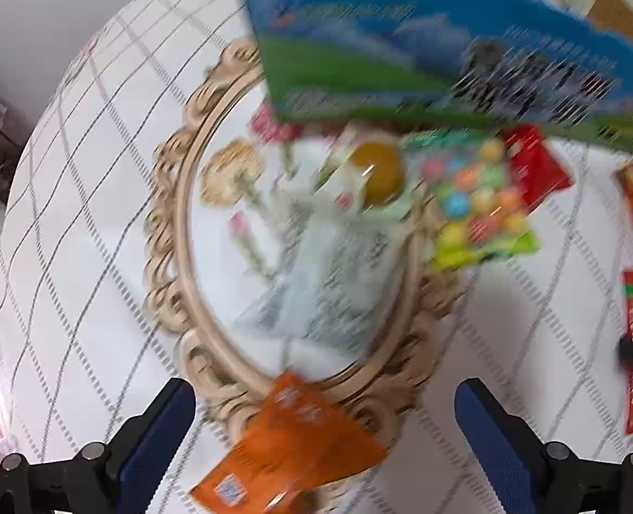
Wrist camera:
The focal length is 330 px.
Which one is less deep in the scene, the blurred pale wrapper @ (321,286) or the white quilted cloth @ (66,221)? The blurred pale wrapper
the oval tray @ (180,265) or the orange packet @ (286,465) nearer to camera The orange packet
Find the real distance, not the image one, between the white quilted cloth @ (66,221) and the orange packet @ (286,465). In centimetres, please. 24 centimetres
So which is further, the spot at pixel (64,151) or the spot at pixel (102,349)? The spot at pixel (64,151)
